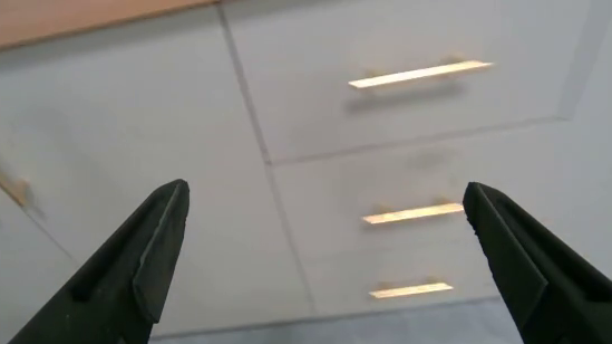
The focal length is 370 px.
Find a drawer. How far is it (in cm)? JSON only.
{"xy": [312, 45], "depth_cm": 41.4}
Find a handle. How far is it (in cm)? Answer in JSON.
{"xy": [16, 189], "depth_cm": 53.2}
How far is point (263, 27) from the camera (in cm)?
39.8
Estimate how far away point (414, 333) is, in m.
0.85
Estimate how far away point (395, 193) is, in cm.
57.4
